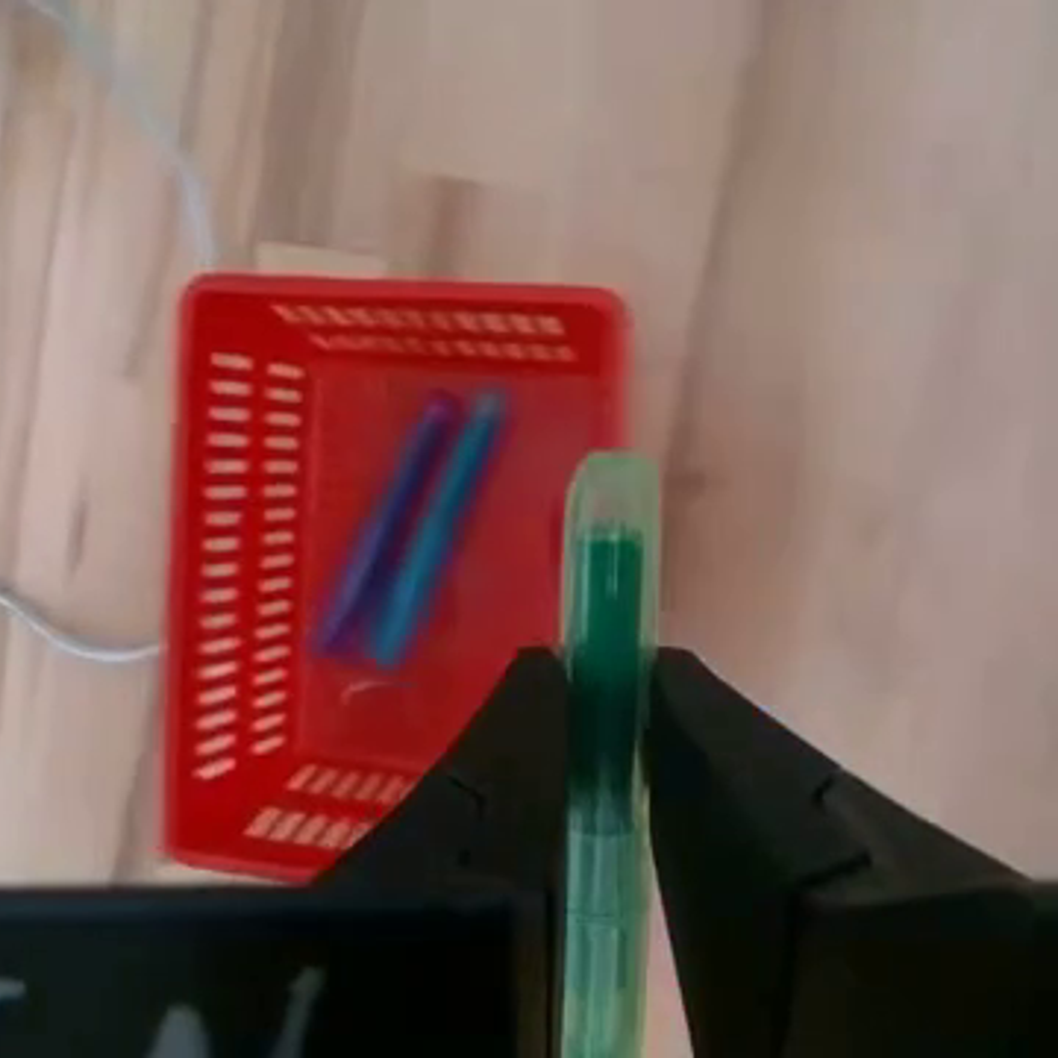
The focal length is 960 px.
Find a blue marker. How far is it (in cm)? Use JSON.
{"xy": [462, 474], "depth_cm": 27.7}
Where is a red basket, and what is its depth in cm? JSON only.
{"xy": [304, 736], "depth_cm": 29.7}
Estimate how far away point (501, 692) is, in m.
0.09
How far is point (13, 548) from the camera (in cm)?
31.7
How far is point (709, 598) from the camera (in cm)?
27.6
